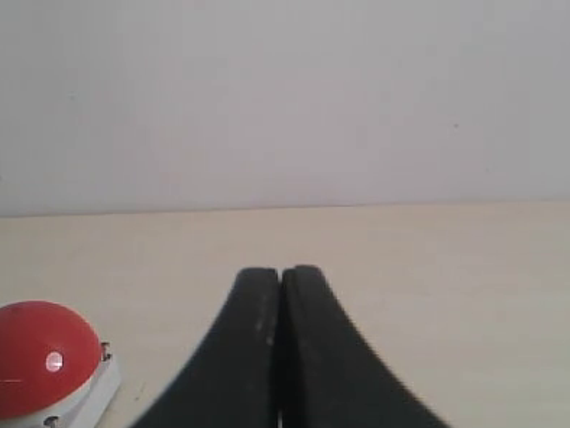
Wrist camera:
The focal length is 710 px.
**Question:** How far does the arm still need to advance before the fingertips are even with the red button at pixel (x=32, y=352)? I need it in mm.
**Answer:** 235

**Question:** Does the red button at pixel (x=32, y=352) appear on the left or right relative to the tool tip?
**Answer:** left

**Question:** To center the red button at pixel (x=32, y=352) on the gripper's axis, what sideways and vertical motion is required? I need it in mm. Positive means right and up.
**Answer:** [-134, -190]

